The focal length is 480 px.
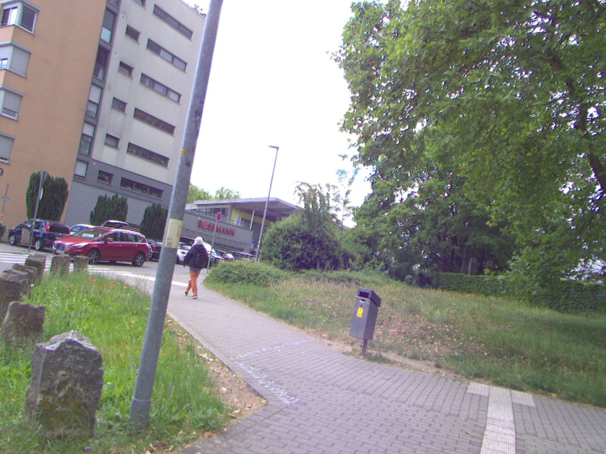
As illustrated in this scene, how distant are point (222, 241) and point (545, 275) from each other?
38640 mm

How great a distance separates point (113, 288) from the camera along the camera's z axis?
10.7 meters

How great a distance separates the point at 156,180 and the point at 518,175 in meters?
33.9

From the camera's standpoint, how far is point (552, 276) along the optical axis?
13.2 meters

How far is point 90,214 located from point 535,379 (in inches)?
1374

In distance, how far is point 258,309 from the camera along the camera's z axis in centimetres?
1288

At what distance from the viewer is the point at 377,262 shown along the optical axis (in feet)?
91.6

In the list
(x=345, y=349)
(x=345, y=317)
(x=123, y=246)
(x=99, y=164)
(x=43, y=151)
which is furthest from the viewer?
(x=99, y=164)

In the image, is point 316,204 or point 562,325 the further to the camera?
point 316,204

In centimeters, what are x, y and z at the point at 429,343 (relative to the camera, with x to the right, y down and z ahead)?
(276, 243, 1013)

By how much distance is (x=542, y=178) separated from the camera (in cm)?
1264

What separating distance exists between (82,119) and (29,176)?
218 inches

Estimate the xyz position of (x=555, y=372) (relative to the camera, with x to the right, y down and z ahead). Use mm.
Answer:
(4643, 2576, 8442)

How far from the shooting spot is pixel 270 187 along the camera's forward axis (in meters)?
22.9

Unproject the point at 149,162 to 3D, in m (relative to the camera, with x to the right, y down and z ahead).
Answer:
(-12.68, -5.04, 40.36)

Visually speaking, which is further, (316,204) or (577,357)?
(316,204)

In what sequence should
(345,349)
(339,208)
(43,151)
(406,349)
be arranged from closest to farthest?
(345,349), (406,349), (339,208), (43,151)

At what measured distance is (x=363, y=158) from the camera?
926 cm

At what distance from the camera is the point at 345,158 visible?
936 cm

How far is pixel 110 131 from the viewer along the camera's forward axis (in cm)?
3720

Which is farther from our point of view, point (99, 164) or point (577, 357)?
point (99, 164)

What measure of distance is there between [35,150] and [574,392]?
1359 inches

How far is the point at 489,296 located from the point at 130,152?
29060 mm
